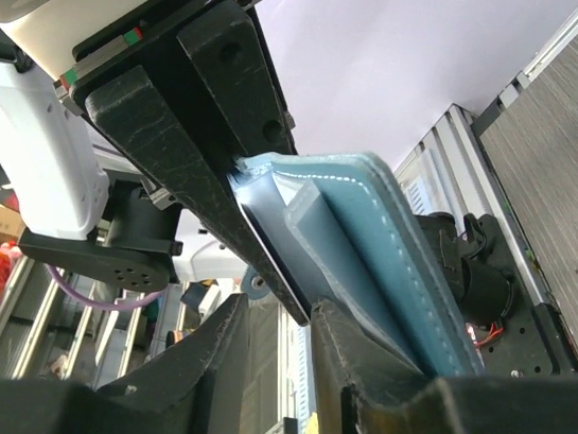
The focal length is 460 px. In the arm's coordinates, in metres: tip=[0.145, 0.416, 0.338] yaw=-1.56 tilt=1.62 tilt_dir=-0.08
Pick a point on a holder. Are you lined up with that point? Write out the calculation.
Holder: at (383, 253)
Where the gripper would land if it went straight down: right of the picture
Gap right in the picture ≈ 0.044 m (as if seen from straight overhead; perspective puts the point's pixel left of the landing spot)
Gap up in the picture ≈ -0.013 m
Picture right, in the arm's axes = (cos(yaw), sin(yaw)) = (cos(-1.56), sin(-1.56)) = (0.011, -1.000)
Picture up, in the arm's axes = (-sin(yaw), cos(yaw)) = (1.000, 0.011)
Move = gap right × picture right + gap up × picture up = 0.044 × (0.011, -1.000) + (-0.013) × (1.000, 0.011) = (-0.013, -0.044) m
Target = tip + move = (0.145, 0.416) + (-0.013, -0.044) = (0.132, 0.372) m
Distance to move = √((-0.013)² + (-0.044)²) = 0.046 m
Lined up (within 0.02 m)? 0.046 ≥ 0.02, so no
